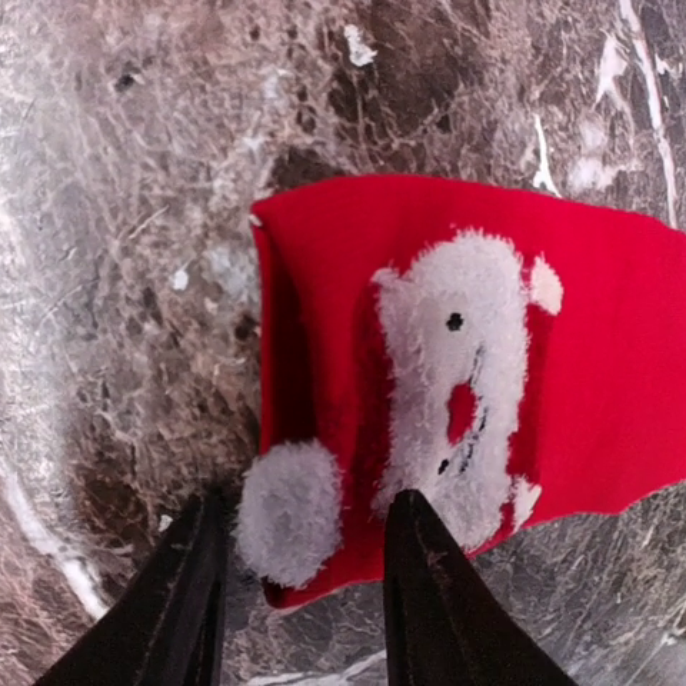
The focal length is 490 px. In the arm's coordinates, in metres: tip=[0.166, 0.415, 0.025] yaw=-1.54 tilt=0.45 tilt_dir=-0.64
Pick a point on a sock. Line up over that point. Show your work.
Sock: pixel (526, 358)
Going straight down, the gripper lands at: (287, 480)
Error right in the picture ≈ 0.046 m
Error up in the picture ≈ 0.024 m
Picture right, in the arm's axes = (cos(yaw), sin(yaw)) = (cos(-1.54), sin(-1.54)) = (0.031, -1.000)
Picture up, in the arm's axes = (-sin(yaw), cos(yaw)) = (1.000, 0.031)
Move = error right · picture right + error up · picture up = 0.046 · (0.031, -1.000) + 0.024 · (1.000, 0.031) = (0.025, -0.045) m
Goal = tip + move = (0.166, 0.415) + (0.025, -0.045) = (0.191, 0.370) m
Length of the move = √(0.025² + (-0.045)²) = 0.051 m
Lined up to begin with (within 0.02 m)? 0.051 ≥ 0.02, so no
